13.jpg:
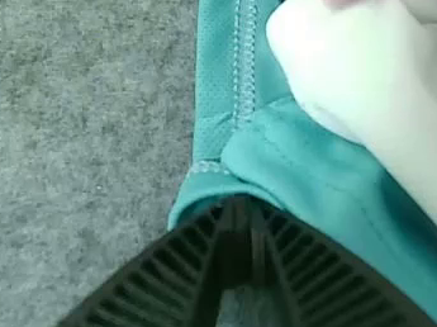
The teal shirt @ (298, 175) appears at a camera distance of 13.1 cm.
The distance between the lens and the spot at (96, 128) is 16.4 cm.
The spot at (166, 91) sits 16.6 cm from the camera.
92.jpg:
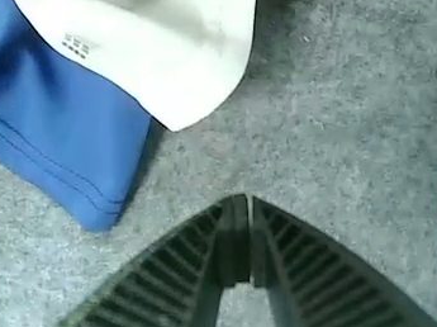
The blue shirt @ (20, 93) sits 27.1 cm from the camera.
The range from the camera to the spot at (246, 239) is 12.4 cm.
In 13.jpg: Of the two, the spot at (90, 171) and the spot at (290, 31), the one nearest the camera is the spot at (290, 31).
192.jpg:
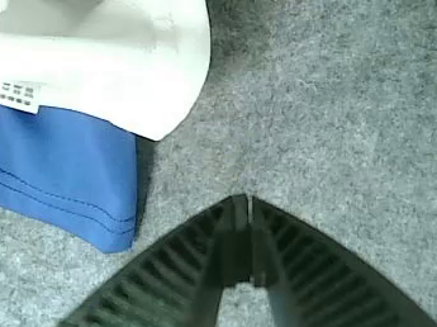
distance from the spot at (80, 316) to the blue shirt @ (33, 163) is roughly 17.6 cm
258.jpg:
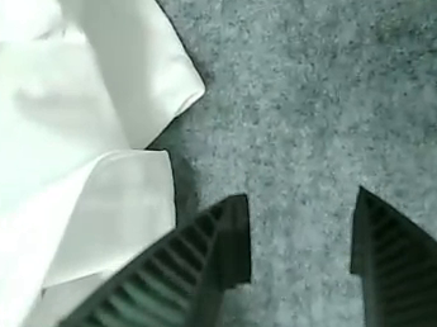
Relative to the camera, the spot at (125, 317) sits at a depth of 9.7 cm.
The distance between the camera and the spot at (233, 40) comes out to 19.5 cm.
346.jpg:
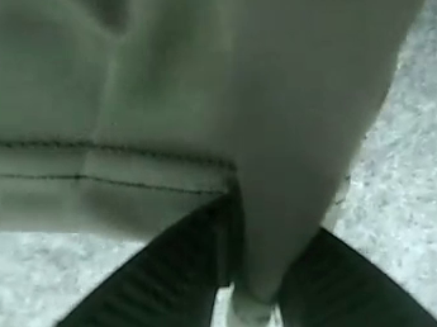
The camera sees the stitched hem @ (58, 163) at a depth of 12.9 cm.
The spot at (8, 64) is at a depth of 11.8 cm.
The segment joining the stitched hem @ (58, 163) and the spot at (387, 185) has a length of 8.7 cm.
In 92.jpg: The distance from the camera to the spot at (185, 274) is 10.7 cm.
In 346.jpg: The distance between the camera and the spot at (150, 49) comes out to 11.9 cm.
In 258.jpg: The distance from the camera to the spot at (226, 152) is 19.9 cm.
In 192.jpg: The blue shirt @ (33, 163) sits 26.0 cm from the camera.
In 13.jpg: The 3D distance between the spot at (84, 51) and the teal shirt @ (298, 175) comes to 7.7 cm.
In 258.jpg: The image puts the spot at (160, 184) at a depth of 18.7 cm.
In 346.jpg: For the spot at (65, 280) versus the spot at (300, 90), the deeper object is the spot at (65, 280).
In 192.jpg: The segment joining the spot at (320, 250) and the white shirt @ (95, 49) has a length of 10.4 cm.
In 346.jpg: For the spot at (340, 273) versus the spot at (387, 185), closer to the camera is the spot at (340, 273).
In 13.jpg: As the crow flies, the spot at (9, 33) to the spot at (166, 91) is 4.8 cm.
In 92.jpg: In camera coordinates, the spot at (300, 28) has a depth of 24.9 cm.
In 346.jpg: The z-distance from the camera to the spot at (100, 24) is 11.5 cm.
